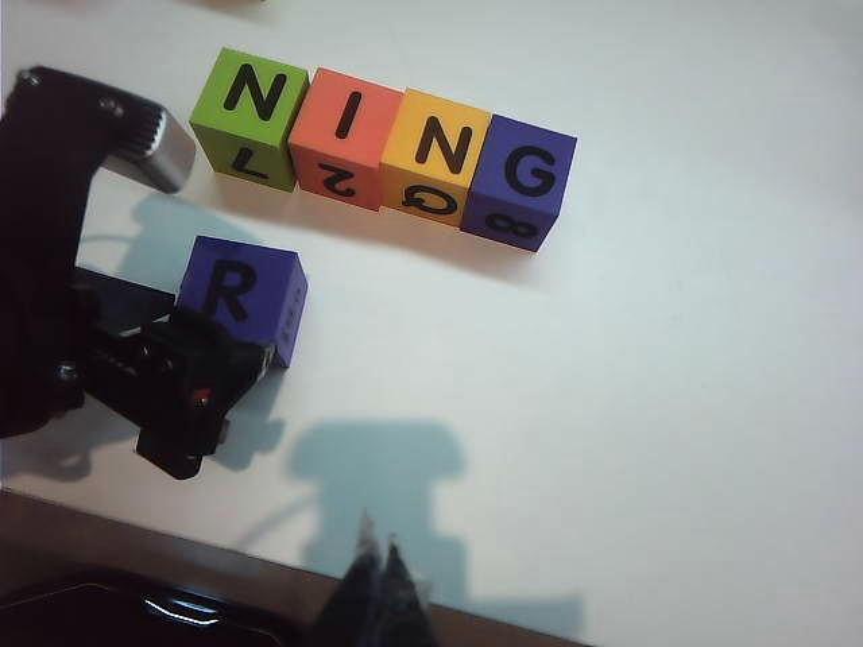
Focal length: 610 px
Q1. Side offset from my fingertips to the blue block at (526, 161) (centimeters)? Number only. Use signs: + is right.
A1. 5.2

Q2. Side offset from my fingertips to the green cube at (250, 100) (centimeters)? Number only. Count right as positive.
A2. -10.0

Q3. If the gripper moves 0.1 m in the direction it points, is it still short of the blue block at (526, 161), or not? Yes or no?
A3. yes

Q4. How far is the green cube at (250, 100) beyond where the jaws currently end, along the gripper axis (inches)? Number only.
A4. 11.3

